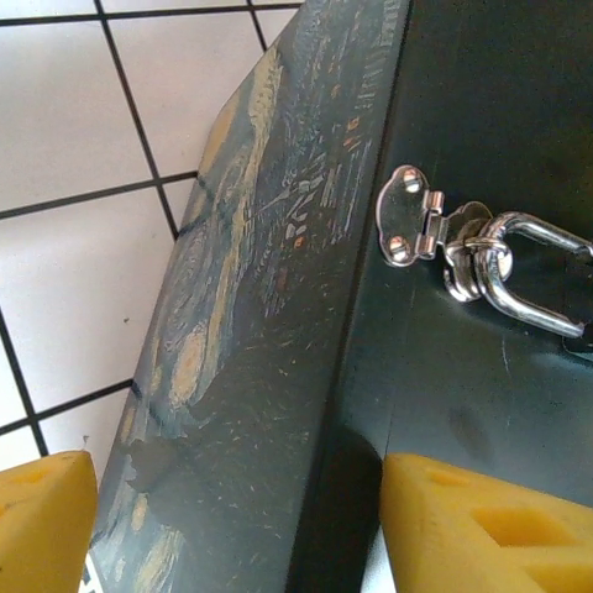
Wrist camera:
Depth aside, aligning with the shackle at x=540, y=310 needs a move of 6.9 cm to the right and 2.1 cm up.
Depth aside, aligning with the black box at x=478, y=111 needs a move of 6.1 cm to the right and 6.0 cm up.
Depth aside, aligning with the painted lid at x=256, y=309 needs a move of 0.6 cm to the right and 0.9 cm up.
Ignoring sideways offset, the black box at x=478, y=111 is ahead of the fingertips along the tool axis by 6.1 cm.
